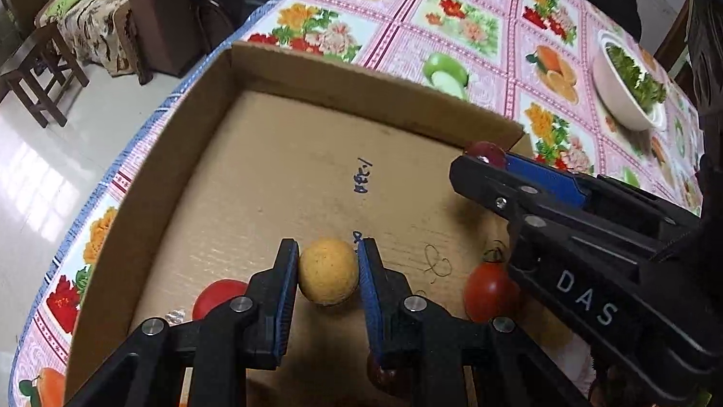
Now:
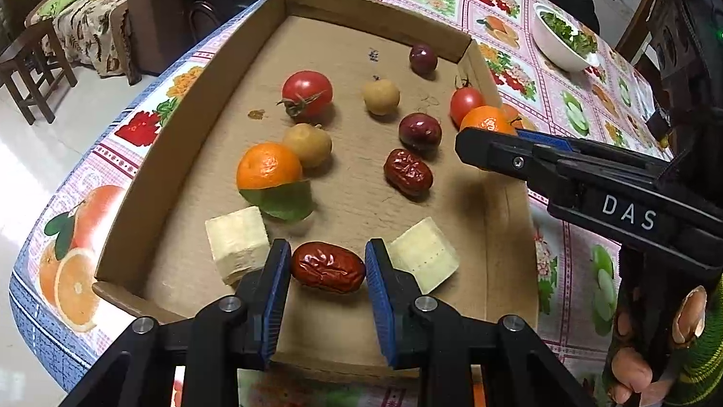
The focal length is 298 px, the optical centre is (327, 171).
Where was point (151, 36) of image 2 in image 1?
[157, 36]
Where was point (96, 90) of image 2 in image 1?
[108, 90]
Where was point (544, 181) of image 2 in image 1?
moved
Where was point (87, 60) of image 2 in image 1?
[97, 59]
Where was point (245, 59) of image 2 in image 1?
[158, 215]
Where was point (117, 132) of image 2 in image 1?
[48, 300]
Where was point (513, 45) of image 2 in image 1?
[571, 96]
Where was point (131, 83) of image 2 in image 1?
[141, 82]
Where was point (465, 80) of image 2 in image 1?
hidden
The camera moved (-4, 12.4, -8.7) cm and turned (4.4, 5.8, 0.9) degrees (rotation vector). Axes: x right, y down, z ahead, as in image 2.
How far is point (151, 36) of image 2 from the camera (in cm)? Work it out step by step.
Same point in image 1: (157, 36)
Lens distortion: too large to triangulate
Depth ~ 106.8 cm
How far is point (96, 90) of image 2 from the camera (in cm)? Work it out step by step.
Same point in image 1: (108, 90)
Lens distortion: too large to triangulate
Depth ~ 122.7 cm
